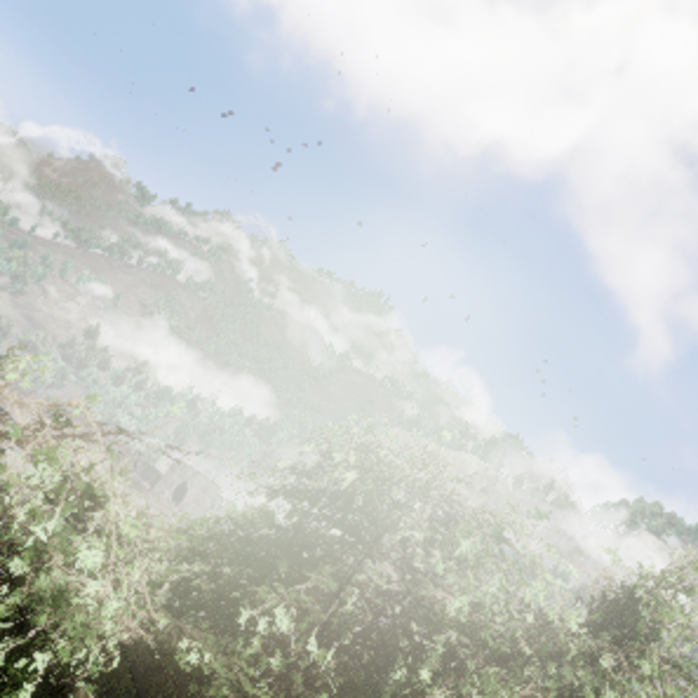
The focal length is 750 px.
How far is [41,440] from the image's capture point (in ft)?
13.4

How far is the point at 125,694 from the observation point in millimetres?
6405

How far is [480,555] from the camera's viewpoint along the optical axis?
13.8 feet

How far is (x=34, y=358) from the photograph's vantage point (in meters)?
4.63

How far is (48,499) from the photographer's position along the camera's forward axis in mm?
7164

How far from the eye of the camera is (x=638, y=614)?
492 cm

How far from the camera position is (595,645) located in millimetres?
5050

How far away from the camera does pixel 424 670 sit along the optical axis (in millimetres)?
4606

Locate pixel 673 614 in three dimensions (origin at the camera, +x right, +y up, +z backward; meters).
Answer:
(2.07, -1.61, -4.93)

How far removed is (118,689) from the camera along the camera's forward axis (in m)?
6.41
